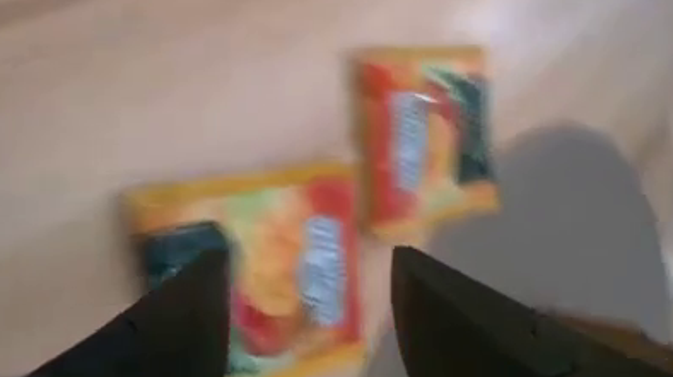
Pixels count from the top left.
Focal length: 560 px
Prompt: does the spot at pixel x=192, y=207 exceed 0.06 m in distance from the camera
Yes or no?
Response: yes

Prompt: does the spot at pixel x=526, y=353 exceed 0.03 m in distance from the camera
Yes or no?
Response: yes

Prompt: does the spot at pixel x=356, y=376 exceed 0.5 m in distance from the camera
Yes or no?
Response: no

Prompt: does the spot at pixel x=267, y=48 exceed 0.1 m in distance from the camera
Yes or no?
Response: yes

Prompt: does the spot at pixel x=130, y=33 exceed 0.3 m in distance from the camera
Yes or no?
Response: no

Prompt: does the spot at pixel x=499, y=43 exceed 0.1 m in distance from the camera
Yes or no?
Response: yes

